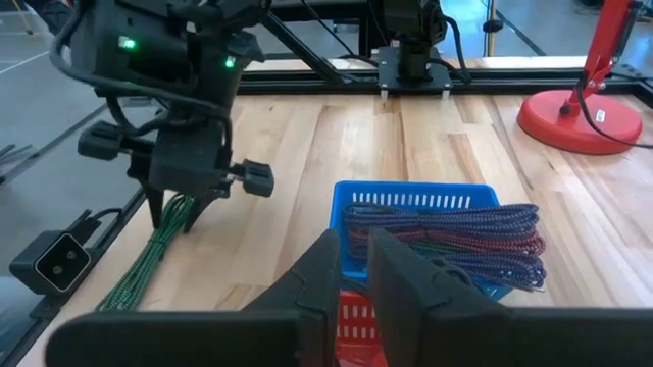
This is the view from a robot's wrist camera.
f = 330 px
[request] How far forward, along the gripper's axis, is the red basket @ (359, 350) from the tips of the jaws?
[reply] 3.9 in
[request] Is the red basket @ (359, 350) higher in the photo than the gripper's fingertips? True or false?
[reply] false
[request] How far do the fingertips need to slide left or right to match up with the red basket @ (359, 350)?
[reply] 0.7 in right
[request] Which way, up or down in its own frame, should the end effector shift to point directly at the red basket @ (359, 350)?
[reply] down
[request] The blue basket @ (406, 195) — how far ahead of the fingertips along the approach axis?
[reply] 8.5 in
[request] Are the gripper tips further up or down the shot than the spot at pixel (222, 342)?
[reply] up
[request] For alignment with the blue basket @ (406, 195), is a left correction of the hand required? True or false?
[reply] false
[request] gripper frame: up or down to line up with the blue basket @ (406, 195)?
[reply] down
